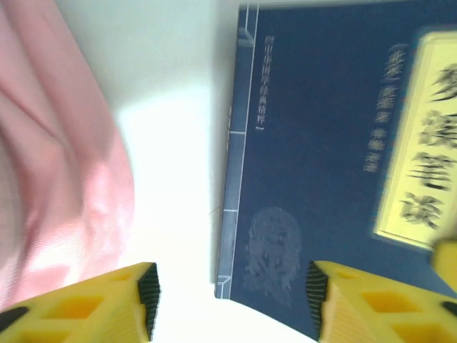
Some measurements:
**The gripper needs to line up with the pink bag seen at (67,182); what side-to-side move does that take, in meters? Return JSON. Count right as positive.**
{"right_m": -0.072}

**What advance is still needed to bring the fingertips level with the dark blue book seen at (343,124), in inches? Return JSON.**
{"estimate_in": 2.5}

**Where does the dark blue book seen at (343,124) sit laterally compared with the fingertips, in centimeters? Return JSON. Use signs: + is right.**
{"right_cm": 5.3}

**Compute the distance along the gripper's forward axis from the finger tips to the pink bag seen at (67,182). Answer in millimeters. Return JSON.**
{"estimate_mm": 38}

